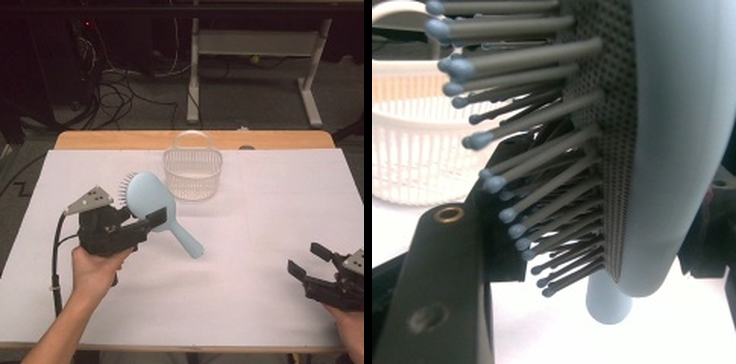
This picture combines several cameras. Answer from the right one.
Estimate how far from the lens the brush located at [680, 137] is. Roughly is fine.
~5cm
Range to point [457, 249]? Roughly is fine.
~7cm
From this vantage point, how far off is point [667, 204]? Roughly is fine.
~7cm
What's the camera depth reading for point [613, 96]? Roughly is fine.
~6cm
In this picture, how far from the camera is point [630, 225]? Roughly is fine.
~8cm
Find the distance between point [683, 194] and the camera. Roughly is fine.
~6cm
